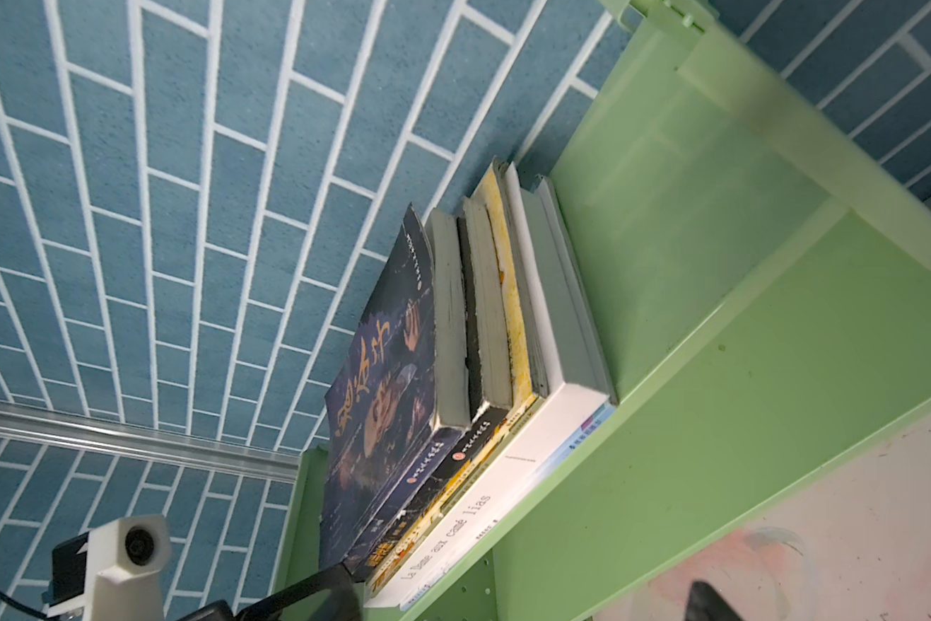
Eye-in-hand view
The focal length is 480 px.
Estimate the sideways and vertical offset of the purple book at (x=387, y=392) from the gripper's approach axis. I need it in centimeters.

left: 7.4 centimetres; down: 7.0 centimetres

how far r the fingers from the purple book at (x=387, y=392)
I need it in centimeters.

20.4 centimetres

